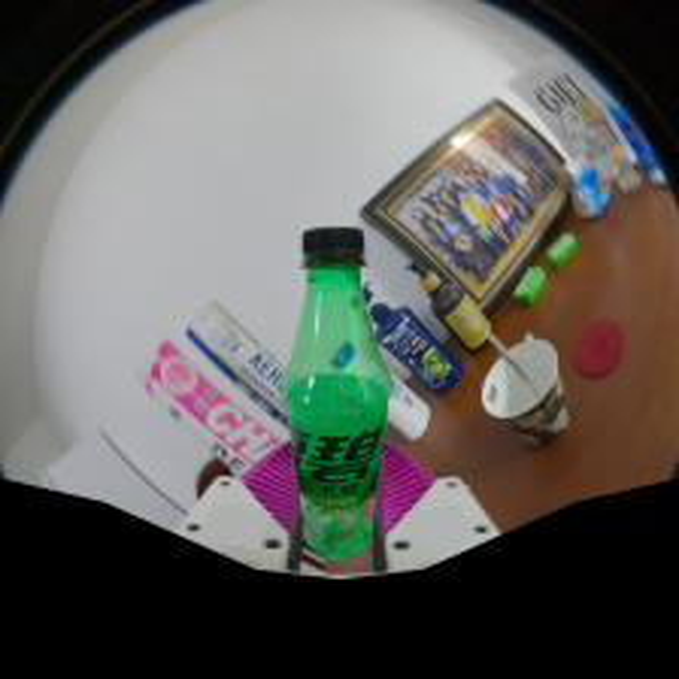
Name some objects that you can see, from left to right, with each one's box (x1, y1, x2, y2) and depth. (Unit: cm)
- pink box: [146, 340, 282, 476]; 26.0 cm
- blue white package: [185, 303, 430, 440]; 32.6 cm
- framed group photo: [361, 100, 573, 312]; 48.1 cm
- blue pump bottle: [370, 303, 464, 394]; 43.1 cm
- brown pump bottle: [409, 264, 491, 352]; 43.2 cm
- paper cup: [482, 336, 570, 449]; 23.1 cm
- small green box: [512, 267, 546, 303]; 40.3 cm

